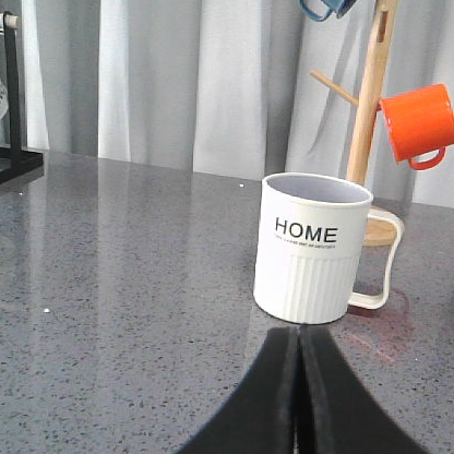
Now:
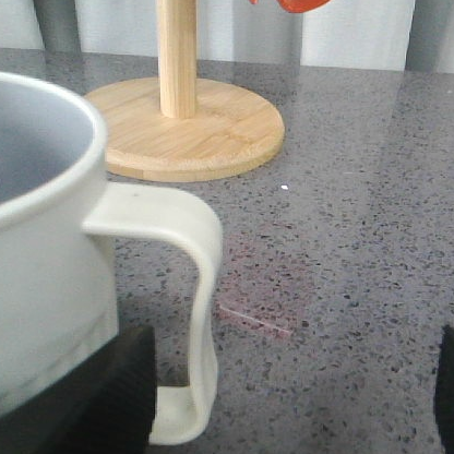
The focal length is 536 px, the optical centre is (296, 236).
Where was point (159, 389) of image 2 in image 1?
[362, 297]
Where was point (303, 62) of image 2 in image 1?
[413, 200]
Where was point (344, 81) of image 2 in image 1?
[439, 211]
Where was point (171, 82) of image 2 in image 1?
hidden
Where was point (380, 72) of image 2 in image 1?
out of view
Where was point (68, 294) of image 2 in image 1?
[357, 235]
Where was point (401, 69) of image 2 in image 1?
out of view
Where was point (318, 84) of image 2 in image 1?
[423, 212]
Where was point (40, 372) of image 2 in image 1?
[346, 258]
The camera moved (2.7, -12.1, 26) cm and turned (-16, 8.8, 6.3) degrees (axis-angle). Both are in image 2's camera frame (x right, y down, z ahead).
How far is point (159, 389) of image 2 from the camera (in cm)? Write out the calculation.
In image 1: (362, 297)
Lens distortion: small
Corrected for the turn = (362, 297) rotated by (16, -8.8, -6.3) degrees = (277, 143)
Parallax in y = 143 - 389 = -246 px
Pixels from centre = 143 - 236 = -93 px
Depth = (focal length · move down - pixels from centre · move ahead) / parallax = (536 · (-12.1) - (-93) · 26) / (-246) = (-6485.6 - (-2418)) / (-246) = -4067.6 / (-246) = 16.5 cm
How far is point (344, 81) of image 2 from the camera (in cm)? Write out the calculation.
In image 1: (439, 211)
Lens distortion: small
Corrected for the turn = (439, 211) rotated by (16, -8.8, -6.3) degrees = (347, 46)
Parallax in y = 46 - 81 = -35 px
Pixels from centre = 46 - 236 = -190 px
Depth = (focal length · move down - pixels from centre · move ahead) / parallax = (536 · (-12.1) - (-190) · 26) / (-35) = (-6485.6 - (-4940)) / (-35) = -1545.6 / (-35) = 44.2 cm
